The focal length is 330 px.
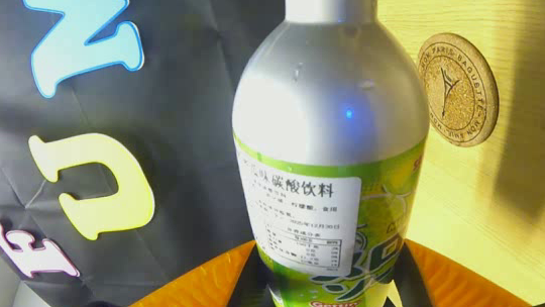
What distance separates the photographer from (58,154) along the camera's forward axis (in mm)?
670

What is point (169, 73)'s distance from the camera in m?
0.620

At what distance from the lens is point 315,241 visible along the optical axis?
0.319 ft

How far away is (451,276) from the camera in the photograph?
0.103m

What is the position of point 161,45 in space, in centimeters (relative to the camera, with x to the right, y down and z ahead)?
(-22.6, -23.3, 59.7)

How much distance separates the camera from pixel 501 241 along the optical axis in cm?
23.8

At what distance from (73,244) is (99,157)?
1.132 feet

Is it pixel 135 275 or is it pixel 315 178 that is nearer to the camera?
pixel 315 178

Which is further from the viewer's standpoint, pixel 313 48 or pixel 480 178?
pixel 480 178

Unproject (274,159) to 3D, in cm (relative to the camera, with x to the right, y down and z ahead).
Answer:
(0.0, 0.2, 8.5)

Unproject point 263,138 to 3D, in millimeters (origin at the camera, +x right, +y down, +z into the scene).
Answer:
(-2, -4, 84)

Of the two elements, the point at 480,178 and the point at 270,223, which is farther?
the point at 480,178

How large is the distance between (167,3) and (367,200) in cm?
63.5

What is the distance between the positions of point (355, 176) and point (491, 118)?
0.186 metres

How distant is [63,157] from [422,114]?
80.3cm

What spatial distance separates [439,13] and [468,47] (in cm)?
4.4

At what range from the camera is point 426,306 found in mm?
88

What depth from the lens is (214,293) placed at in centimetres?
10.9

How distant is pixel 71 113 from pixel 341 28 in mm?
734

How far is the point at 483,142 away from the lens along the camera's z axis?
0.740 feet

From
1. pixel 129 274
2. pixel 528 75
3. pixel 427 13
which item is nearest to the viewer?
pixel 528 75

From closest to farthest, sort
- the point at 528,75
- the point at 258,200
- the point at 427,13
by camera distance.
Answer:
1. the point at 258,200
2. the point at 528,75
3. the point at 427,13

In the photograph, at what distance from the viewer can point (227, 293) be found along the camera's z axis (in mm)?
109
